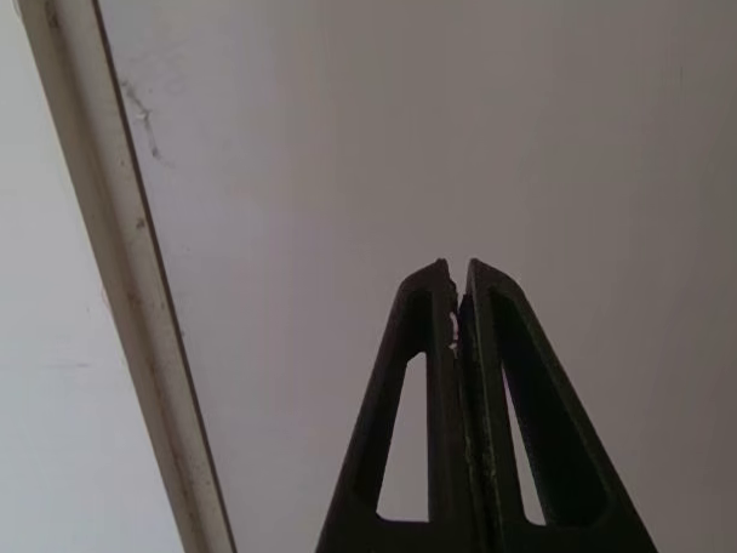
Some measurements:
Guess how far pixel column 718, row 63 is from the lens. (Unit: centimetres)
49.2 cm
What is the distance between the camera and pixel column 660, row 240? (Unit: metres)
0.555 m
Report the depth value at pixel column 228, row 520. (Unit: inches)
29.0 in
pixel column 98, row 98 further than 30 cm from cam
yes
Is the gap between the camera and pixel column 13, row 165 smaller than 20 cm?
no
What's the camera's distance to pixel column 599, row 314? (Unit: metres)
0.589 m
